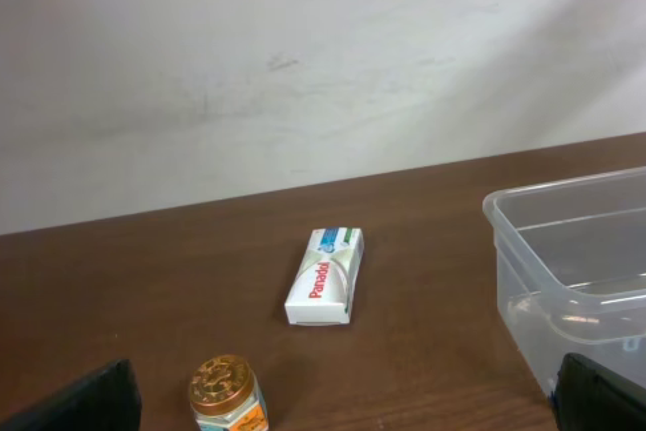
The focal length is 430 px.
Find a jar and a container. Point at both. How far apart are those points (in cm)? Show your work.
Jar: pixel (226, 399), depth ≈ 24.7 cm
Container: pixel (637, 270), depth ≈ 34.9 cm
Difference in the image plane ≈ 31.2 cm
Depth difference = 34.9 - 24.7 = 10.2 cm
Straight-line distance = √(difference in the image plane² + depth difference²) = √(31.2² + 10.2²) = 32.8 cm
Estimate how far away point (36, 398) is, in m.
0.334
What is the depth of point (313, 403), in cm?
29.7
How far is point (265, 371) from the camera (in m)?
0.327
